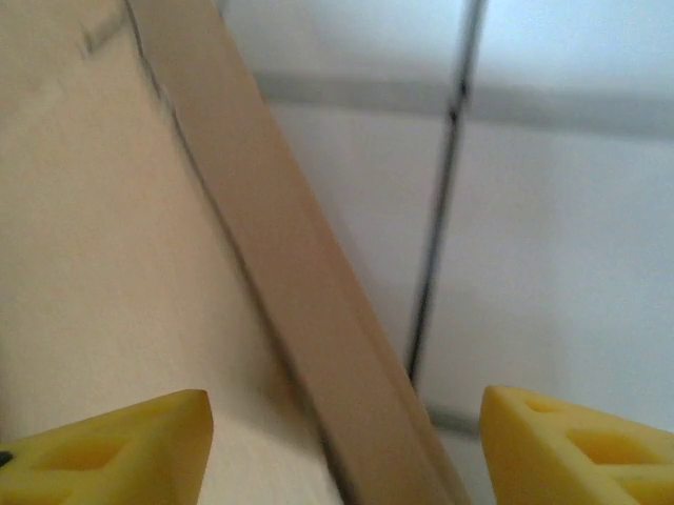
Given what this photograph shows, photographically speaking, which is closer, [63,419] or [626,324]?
[626,324]

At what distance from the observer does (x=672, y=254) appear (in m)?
0.12

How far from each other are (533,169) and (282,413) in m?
0.11

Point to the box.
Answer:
(306, 317)

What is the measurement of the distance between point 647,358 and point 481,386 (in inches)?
1.78

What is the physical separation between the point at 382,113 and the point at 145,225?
9.0cm

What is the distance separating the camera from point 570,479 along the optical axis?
2.32 inches

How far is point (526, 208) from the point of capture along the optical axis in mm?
127

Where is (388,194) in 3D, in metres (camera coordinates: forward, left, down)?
(0.136, -0.017, -0.021)

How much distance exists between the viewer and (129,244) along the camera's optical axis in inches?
5.64

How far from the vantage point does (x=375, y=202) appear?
137 mm

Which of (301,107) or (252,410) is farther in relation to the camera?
(301,107)

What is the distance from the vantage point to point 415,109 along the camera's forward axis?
0.14m

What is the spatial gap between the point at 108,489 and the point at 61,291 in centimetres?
11.7

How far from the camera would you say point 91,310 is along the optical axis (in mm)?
145

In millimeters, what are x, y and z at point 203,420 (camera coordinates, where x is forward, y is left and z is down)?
(90, 29, 36)

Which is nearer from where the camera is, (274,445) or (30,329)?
(274,445)

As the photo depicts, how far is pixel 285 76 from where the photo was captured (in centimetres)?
15.1
